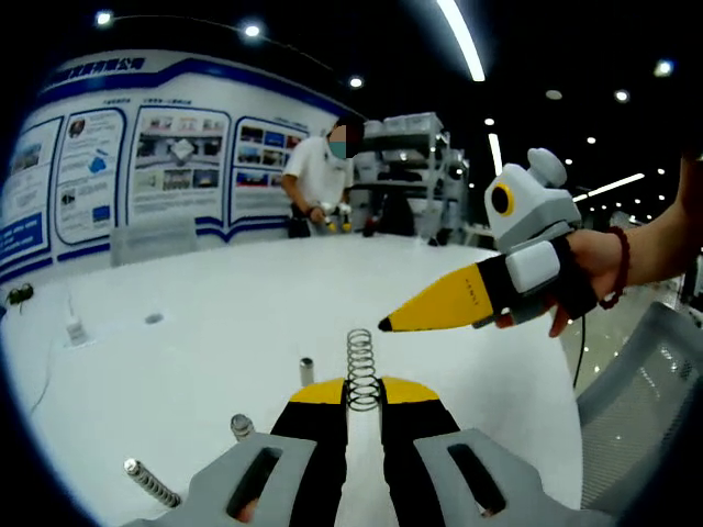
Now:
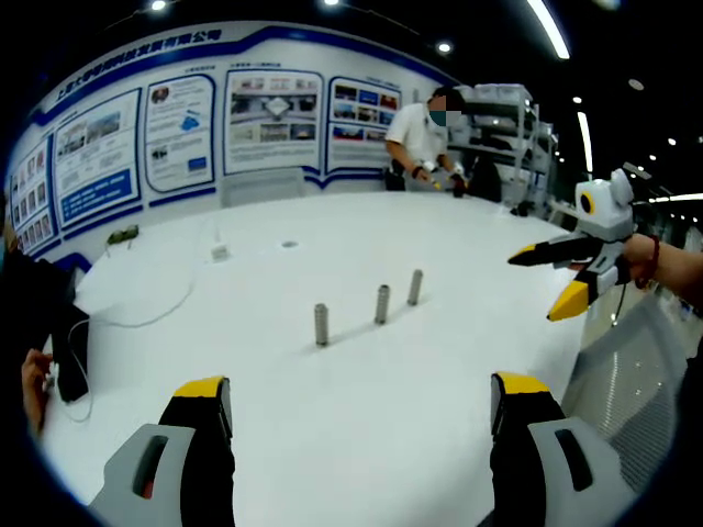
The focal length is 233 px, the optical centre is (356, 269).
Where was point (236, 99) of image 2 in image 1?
[143, 140]
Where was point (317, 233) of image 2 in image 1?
[191, 300]
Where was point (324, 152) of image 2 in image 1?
[227, 200]
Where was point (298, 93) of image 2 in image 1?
[203, 135]
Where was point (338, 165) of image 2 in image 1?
[242, 214]
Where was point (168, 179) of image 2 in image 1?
[74, 229]
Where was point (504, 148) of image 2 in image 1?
[415, 180]
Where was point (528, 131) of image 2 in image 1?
[439, 160]
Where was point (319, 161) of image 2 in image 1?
[222, 212]
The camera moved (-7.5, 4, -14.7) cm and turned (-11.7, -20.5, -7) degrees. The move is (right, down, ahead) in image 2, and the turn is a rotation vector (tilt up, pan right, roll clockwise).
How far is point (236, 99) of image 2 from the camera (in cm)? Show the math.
Same point in image 1: (143, 140)
Lens distortion: too large to triangulate
Estimated depth ~ 144.7 cm
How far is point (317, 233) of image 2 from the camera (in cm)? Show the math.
Same point in image 1: (191, 300)
Lens distortion: too large to triangulate
Estimated depth ~ 63.1 cm
